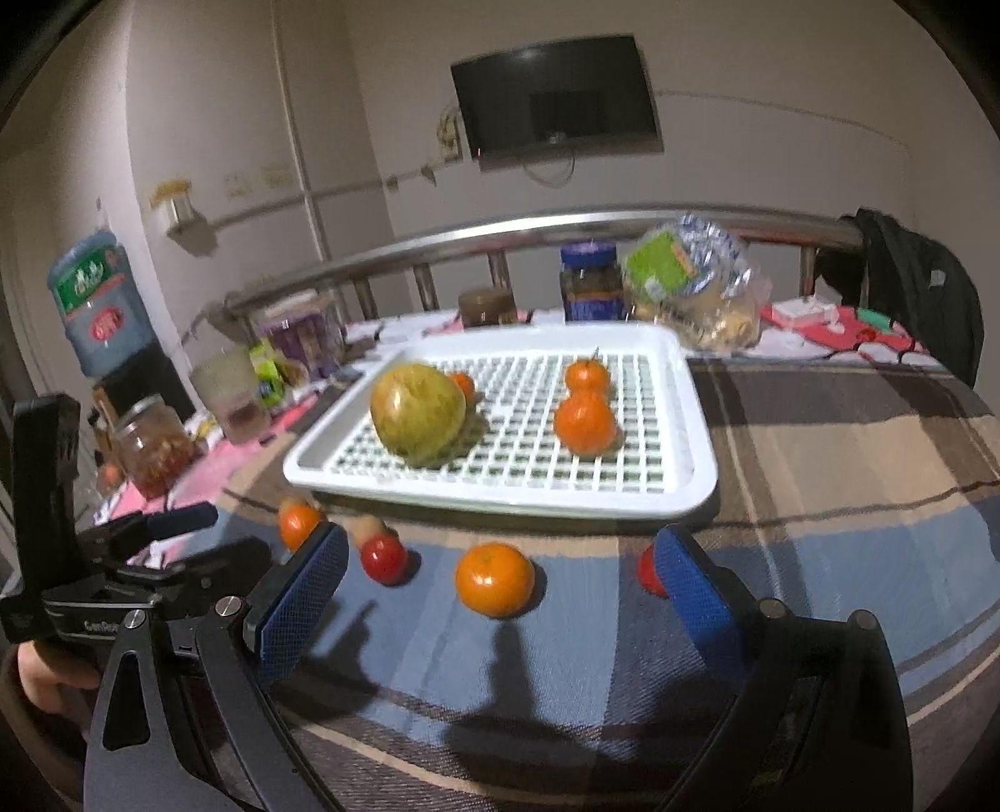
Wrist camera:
**For a time-of-flight sensor at the lens, would the tangerine at 494,576 or the bagged snack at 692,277 return its echo earlier? Select the bagged snack or the tangerine at 494,576.
A. the tangerine
B. the bagged snack**
A. the tangerine

**Leaving out the nearer of the tangerine at 494,576 and the bagged snack to the camera, is the bagged snack the one left?
A. yes
B. no**
A. yes

**Suppose the big fruit at 418,407 and the bagged snack swapped positions. From the camera's view, which side of the bagged snack would the big fruit at 418,407 sit on, right or left?
A. right
B. left**
A. right

**A snug case is made for the tangerine at 494,576 and another for the big fruit at 418,407. Which case should the gripper reach for to store the tangerine at 494,576, the bigger box or the smaller box?
A. the smaller box
B. the bigger box**
A. the smaller box

**Say the bagged snack is blown leftward. Does it drift toward the middle or the edge of the image?
A. the middle
B. the edge**
A. the middle

**Would a sticker reading 'bigger of the pair' be misplaced if it went on the tangerine at 494,576 rather than the big fruit at 418,407?
A. no
B. yes**
B. yes

